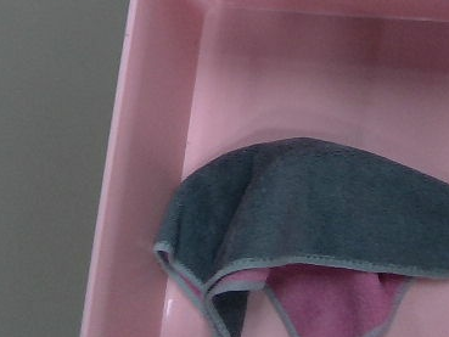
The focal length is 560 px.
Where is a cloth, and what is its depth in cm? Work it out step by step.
Location: (326, 225)
Edges: (203, 313), (408, 167)
Size in pixels = sqrt((408 - 203)^2 + (313 - 167)^2) = 252 px
True size: about 16.0 cm
Distance from the camera = focal length * true size / size in pixels = 560 * 16.0 / 252 = 35.6 cm
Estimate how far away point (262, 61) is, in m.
0.401
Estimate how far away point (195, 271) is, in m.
0.373
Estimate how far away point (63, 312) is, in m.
0.427
